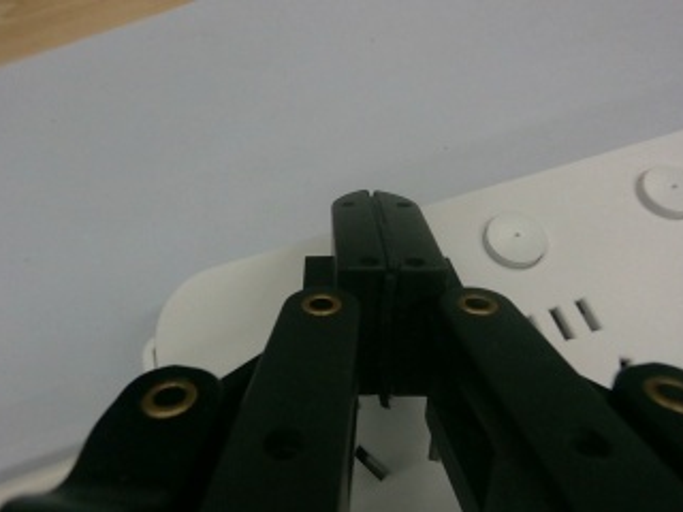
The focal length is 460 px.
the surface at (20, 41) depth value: 10 inches
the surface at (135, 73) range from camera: 8 inches
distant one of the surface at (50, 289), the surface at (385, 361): The surface at (50, 289)
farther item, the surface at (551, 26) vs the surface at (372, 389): The surface at (551, 26)
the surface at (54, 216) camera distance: 7 inches
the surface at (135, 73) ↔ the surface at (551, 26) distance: 7 inches
